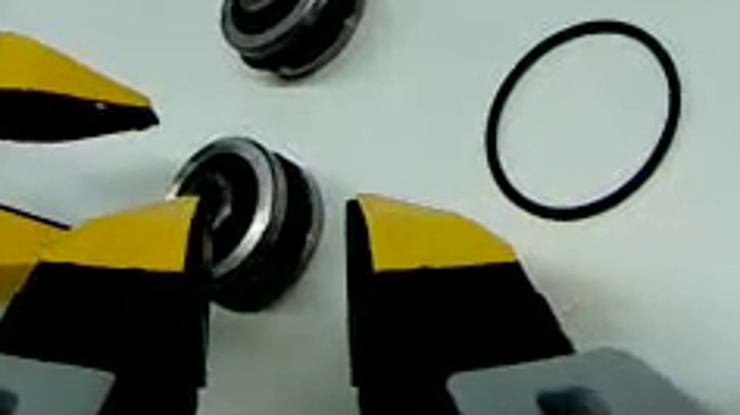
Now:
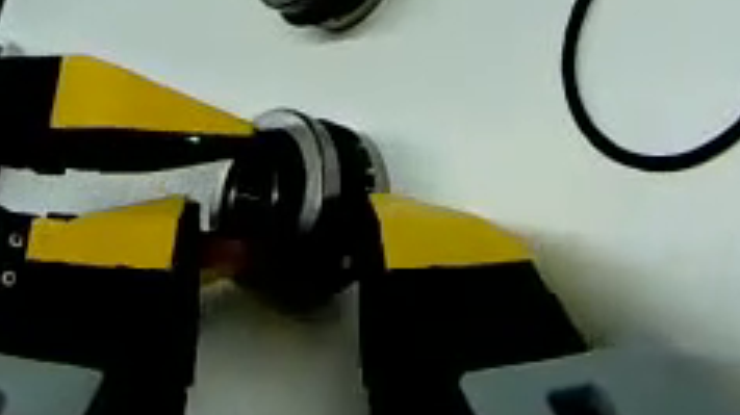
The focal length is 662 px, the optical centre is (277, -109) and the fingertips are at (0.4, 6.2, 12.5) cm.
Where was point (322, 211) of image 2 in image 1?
[266, 230]
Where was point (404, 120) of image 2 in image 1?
[341, 161]
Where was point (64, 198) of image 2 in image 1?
out of view
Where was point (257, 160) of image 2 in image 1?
[212, 177]
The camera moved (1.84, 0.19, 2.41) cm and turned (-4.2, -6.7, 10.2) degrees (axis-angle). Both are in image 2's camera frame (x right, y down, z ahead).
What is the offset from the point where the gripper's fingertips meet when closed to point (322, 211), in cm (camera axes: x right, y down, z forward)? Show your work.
In image 1: (266, 230)
Lens distortion: large, but it has little effect on this depth
Without the rotation = (266, 230) rotated by (4.2, 6.7, -10.2) degrees = (397, 164)
Parallax in x = 397 − 322 = 75 px
Pixels from centre = 397 − 277 = 120 px
Depth = (focal length × move right − pixels from centre × move ahead) ÷ parallax = (662 × 1.84 − 120 × 2.41) ÷ 75 = (1218.08 − 289.2) ÷ 75 = 928.88 ÷ 75 = 12.4 cm
Right of the camera ≈ 0.9 cm
Down from the camera ≈ 6.6 cm
From the fingertips = (right, down, depth) − fingertips = (0.9, 6.6, 12.4) − (0.4, 6.2, 12.5) = (0.5, 0.4, -0.1) cm
Would closing now pinch that exact spot? yes
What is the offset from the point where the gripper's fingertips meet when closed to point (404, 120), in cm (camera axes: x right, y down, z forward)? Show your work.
In image 1: (341, 161)
Lens distortion: large, but it has little effect on this depth
Without the rotation = (341, 161) rotated by (4.2, 6.7, -10.2) degrees = (460, 89)
Parallax in x = 460 − 404 = 56 px
Pixels from centre = 460 − 277 = 183 px
Depth = (focal length × move right − pixels from centre × move ahead) ÷ parallax = (662 × 1.84 − 183 × 2.41) ÷ 56 = (1218.08 − 441.03) ÷ 56 = 777.05 ÷ 56 = 13.9 cm
Right of the camera ≈ 2.8 cm
Down from the camera ≈ 5.1 cm
From the fingertips = (right, down, depth) − fingertips = (2.8, 5.1, 13.9) − (0.4, 6.2, 12.5) = (2.4, -1.1, 1.4) cm
Would closing now pinch that exact spot? maybe
